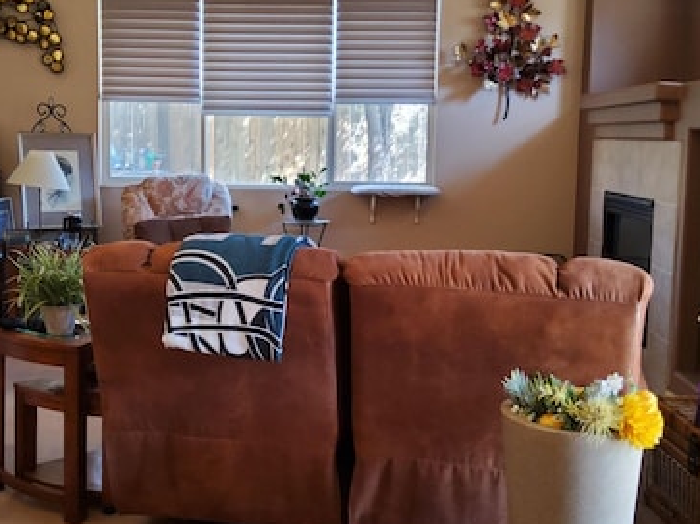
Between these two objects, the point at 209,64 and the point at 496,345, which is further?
the point at 209,64

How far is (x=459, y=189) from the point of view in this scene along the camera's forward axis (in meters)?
6.52

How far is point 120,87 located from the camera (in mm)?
6438

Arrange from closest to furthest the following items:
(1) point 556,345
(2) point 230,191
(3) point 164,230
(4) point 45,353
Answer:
1. (1) point 556,345
2. (4) point 45,353
3. (3) point 164,230
4. (2) point 230,191

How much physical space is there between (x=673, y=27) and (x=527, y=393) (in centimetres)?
480

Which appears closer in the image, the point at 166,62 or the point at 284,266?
the point at 284,266

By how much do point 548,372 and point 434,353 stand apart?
1.02 ft

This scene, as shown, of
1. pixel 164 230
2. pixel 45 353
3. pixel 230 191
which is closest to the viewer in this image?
pixel 45 353

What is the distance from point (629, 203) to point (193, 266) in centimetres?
352

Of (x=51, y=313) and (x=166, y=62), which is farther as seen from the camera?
(x=166, y=62)

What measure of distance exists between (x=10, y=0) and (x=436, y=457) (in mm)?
5104

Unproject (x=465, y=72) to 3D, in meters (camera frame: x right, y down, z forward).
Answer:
(0.81, -1.34, 6.42)

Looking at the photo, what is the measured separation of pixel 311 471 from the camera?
2.73 m

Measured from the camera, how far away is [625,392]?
2178mm

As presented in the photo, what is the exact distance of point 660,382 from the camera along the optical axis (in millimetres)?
4779

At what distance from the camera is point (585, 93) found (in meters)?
6.33

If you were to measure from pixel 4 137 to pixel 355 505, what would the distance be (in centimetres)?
476

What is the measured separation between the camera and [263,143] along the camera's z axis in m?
6.59

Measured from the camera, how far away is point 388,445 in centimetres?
267

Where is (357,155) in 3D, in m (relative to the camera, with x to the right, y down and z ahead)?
(0.05, -0.78, 6.57)

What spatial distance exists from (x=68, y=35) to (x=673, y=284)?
439 cm

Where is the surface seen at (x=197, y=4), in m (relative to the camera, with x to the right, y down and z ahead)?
(-1.08, -1.83, 6.35)

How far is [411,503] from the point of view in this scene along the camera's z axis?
2.70m
